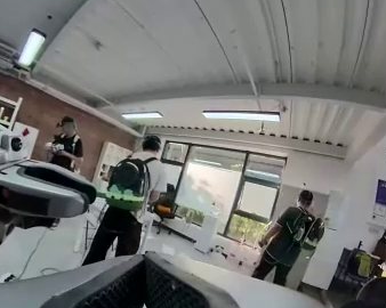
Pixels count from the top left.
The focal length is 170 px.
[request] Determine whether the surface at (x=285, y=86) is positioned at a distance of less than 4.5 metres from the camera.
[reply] Yes.
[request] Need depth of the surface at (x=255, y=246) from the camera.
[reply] 3.76 metres.
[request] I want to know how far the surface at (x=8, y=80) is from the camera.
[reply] 2.43 metres.
